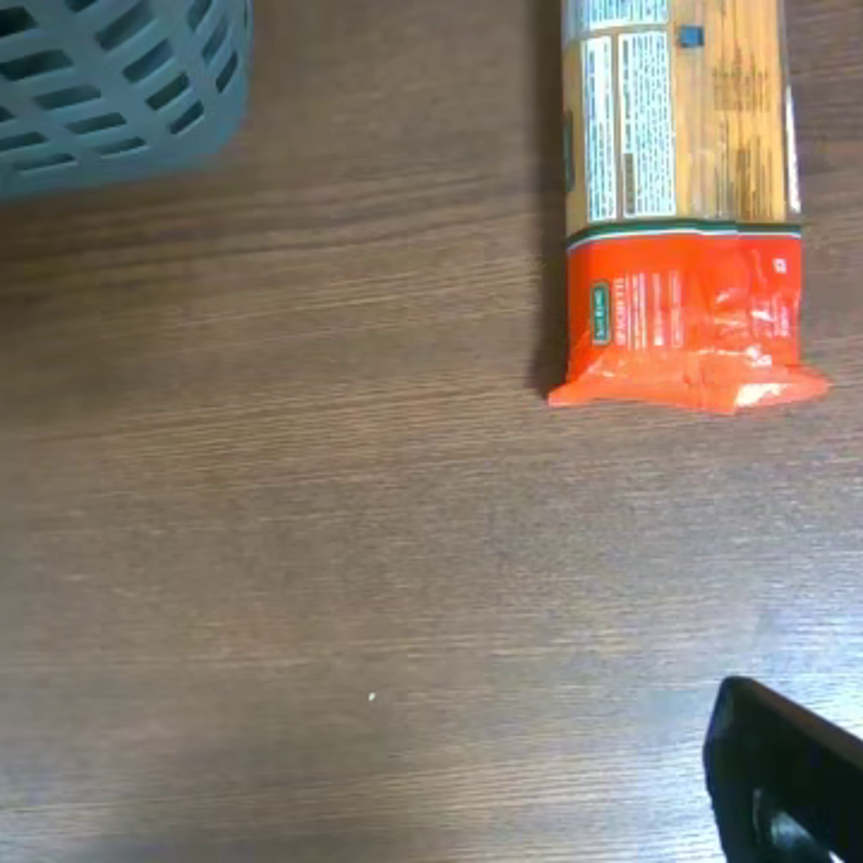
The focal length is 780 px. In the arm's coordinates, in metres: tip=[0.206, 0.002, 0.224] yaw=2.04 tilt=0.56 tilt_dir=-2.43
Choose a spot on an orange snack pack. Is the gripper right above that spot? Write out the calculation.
Orange snack pack: at (679, 109)
Where the gripper would land: (412, 578)
Offset right in the picture: about 0.107 m
Offset up in the picture: about 0.181 m
Picture right, in the arm's axes = (cos(yaw), sin(yaw)) = (cos(2.04), sin(2.04)) = (-0.452, 0.892)
Picture up, in the arm's axes = (-sin(yaw), cos(yaw)) = (-0.892, -0.452)
Move = offset right * picture right + offset up * picture up = 0.107 * (-0.452, 0.892) + 0.181 * (-0.892, -0.452) = (-0.210, 0.014) m
Goal = tip + move = (0.206, 0.002) + (-0.210, 0.014) = (-0.004, 0.016) m
Distance to move = sqrt((-0.210)^2 + 0.014^2) = 0.210 m
Lined up (within 0.02 m)? 0.210 >= 0.02, so no
